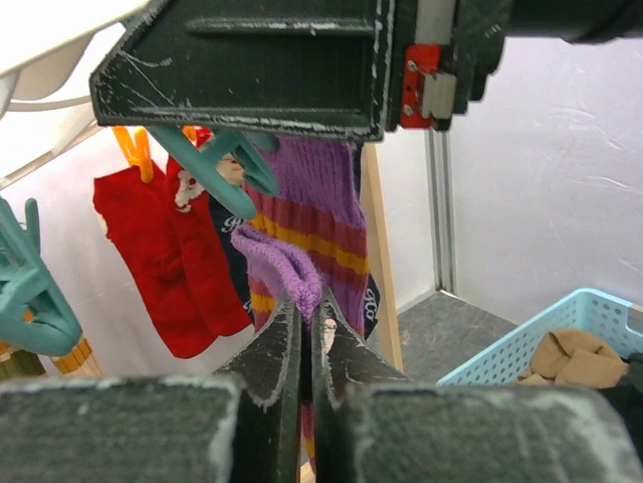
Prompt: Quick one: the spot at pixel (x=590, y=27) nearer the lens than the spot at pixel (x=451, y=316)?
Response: yes

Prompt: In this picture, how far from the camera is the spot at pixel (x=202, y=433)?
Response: about 3.2 cm

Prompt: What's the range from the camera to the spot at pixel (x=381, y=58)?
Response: about 9.8 cm

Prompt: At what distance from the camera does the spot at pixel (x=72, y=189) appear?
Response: about 46.4 cm

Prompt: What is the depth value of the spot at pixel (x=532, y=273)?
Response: about 67.8 cm

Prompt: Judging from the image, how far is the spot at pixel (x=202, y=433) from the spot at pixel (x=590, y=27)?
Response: about 12.7 cm

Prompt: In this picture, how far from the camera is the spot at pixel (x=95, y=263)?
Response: about 49.0 cm

